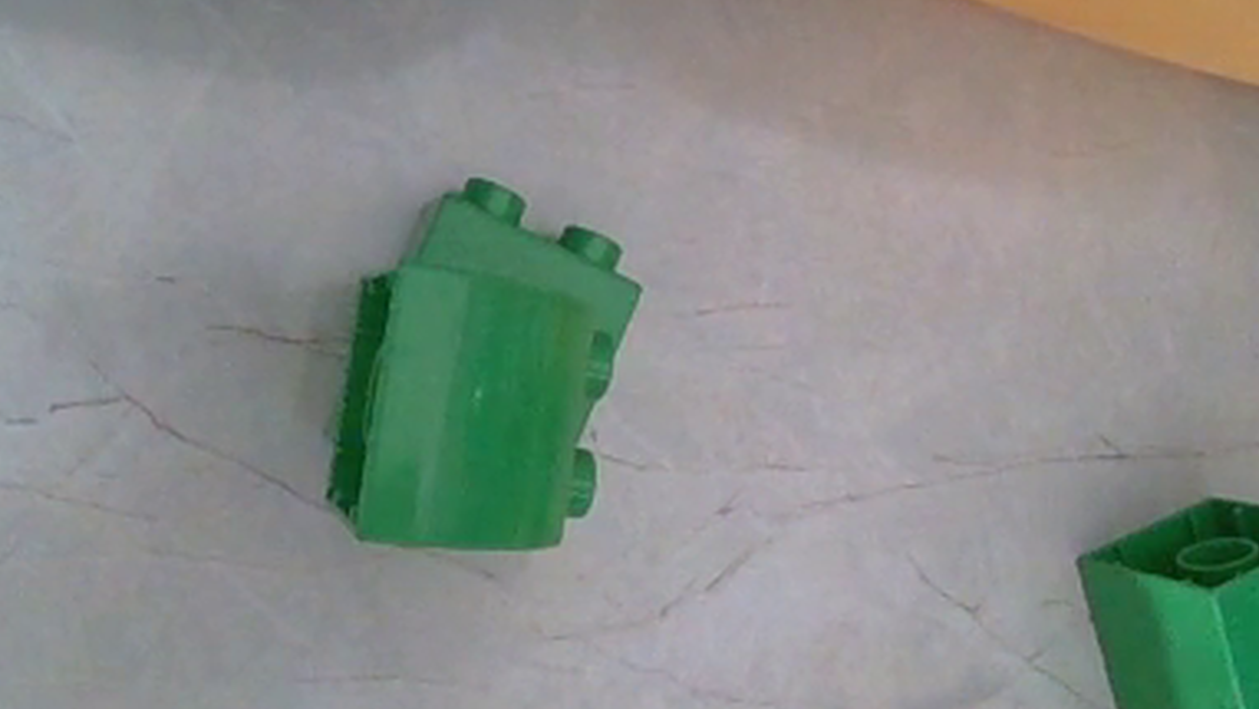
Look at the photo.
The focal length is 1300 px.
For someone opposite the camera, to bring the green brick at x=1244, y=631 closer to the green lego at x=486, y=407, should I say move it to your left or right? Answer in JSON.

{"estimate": "right"}

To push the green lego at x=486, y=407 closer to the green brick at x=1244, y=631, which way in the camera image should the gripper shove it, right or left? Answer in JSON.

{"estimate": "right"}

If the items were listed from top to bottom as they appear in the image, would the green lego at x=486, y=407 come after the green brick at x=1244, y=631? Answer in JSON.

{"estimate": "no"}

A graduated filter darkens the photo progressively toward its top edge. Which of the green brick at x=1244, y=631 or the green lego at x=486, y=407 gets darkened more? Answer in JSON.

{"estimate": "the green lego"}

